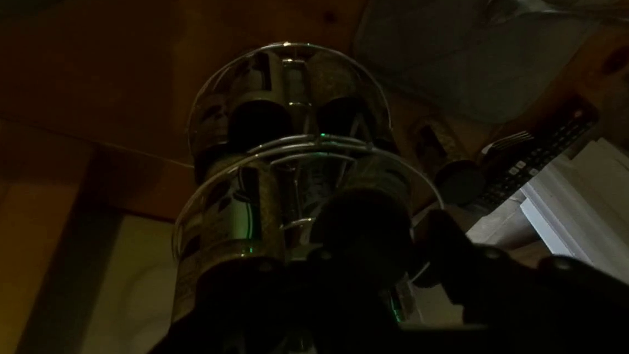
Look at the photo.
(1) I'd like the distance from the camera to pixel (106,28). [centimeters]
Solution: Around 31.7 centimeters.
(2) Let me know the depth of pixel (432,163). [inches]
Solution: Depth: 14.7 inches.
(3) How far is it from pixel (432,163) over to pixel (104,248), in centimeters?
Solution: They're about 34.5 centimeters apart.
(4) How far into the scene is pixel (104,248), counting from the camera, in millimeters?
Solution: Pixel (104,248) sits about 425 millimeters away.
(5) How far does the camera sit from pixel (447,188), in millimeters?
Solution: It's 362 millimeters away.
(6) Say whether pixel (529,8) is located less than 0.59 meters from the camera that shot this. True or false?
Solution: true
